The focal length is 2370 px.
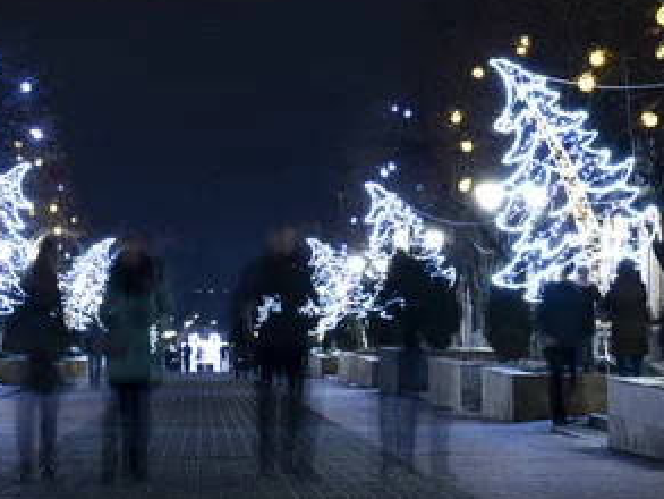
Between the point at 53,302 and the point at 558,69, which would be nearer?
the point at 53,302

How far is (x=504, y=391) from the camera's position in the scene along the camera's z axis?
3137 centimetres

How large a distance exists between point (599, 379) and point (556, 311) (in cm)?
305

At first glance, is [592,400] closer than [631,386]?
No

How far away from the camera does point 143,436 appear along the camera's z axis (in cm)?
1911

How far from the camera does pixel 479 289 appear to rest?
231 feet

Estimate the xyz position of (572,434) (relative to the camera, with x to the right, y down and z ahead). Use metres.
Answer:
(2.69, 2.07, 26.76)

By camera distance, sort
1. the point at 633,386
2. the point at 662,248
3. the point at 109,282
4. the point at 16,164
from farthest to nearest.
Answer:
the point at 16,164
the point at 662,248
the point at 633,386
the point at 109,282

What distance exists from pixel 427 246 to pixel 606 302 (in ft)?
129

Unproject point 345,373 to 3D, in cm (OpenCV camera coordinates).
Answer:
(36, 327, 6283)

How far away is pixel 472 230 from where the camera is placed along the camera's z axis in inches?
2671

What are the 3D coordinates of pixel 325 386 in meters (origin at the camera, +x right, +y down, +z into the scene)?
(-0.17, 3.31, 57.24)

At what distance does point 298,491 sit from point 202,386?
3751 centimetres

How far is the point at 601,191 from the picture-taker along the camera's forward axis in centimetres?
4116

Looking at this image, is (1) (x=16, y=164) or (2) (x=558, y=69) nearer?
(2) (x=558, y=69)

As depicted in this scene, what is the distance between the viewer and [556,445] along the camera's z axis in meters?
24.6

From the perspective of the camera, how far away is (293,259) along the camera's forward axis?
65.0 feet

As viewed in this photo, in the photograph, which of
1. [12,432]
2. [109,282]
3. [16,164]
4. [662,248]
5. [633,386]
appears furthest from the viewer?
[16,164]

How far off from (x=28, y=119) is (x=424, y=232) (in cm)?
1360

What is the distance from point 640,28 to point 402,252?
69.2 ft

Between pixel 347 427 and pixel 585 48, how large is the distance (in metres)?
16.0

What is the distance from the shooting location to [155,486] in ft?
59.0

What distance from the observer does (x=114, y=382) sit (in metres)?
18.7
